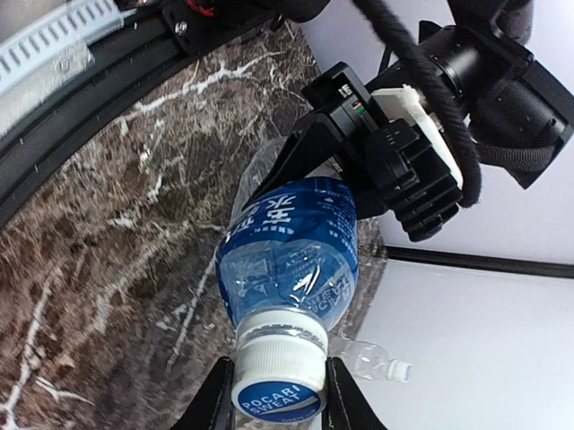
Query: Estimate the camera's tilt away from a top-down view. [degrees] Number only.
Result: 52
